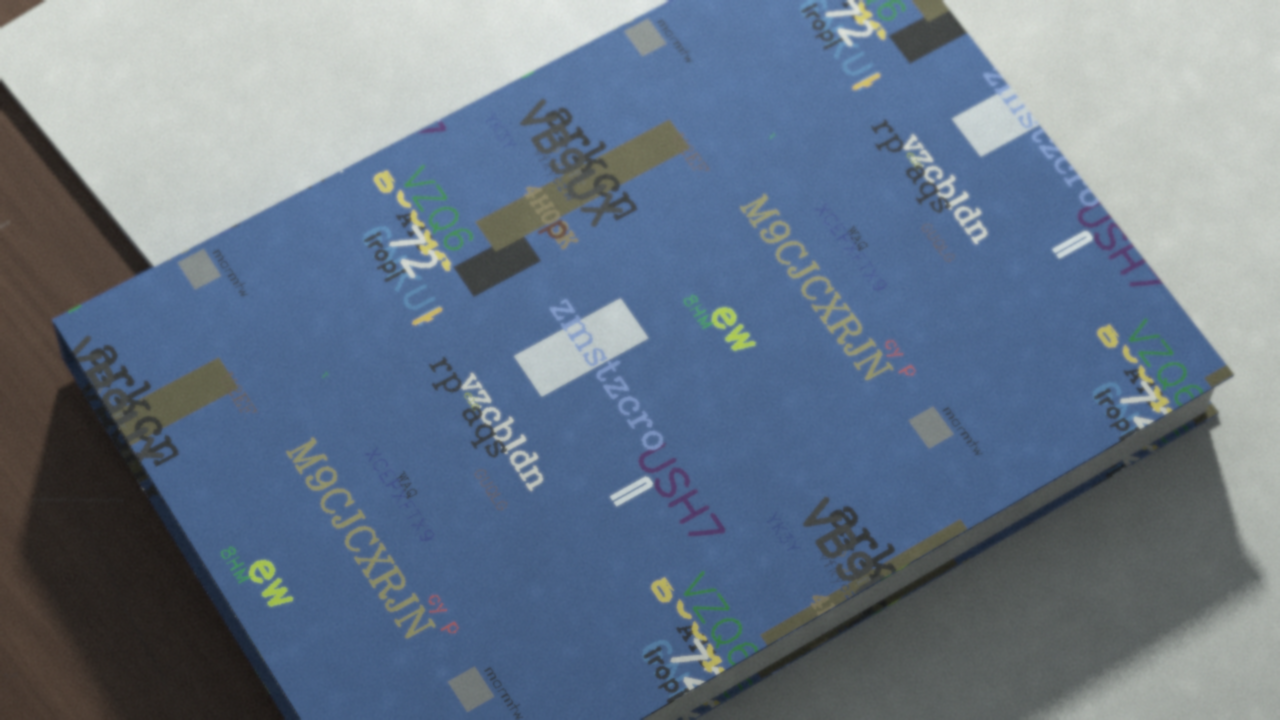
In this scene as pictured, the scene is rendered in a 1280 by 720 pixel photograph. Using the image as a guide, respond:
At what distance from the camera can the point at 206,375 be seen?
63.4cm

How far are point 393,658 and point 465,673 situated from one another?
0.042 feet

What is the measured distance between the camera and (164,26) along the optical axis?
68.7 cm

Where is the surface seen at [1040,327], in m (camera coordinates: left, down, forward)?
(-0.073, -0.006, 0.644)

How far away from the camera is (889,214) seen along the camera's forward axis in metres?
0.653

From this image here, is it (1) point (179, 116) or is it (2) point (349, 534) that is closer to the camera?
(2) point (349, 534)

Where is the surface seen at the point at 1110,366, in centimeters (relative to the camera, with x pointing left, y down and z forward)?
(-8.6, 0.1, 64.0)

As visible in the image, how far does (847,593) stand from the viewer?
61.8 cm

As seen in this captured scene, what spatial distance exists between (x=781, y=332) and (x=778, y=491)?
1.26 inches

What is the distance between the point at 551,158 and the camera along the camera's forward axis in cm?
65.7

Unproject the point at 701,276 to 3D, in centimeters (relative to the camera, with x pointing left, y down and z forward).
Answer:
(-1.1, -1.5, 64.6)

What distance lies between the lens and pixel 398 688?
0.608 metres

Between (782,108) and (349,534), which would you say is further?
(782,108)

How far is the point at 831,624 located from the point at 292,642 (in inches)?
3.81

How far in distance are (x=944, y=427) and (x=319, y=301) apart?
0.116 meters

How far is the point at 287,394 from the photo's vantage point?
0.633 m

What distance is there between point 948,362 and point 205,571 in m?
0.140

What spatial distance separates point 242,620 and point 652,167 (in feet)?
0.384

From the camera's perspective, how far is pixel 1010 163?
65.9cm

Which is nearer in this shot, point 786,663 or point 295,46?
point 786,663

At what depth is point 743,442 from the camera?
2.071 ft
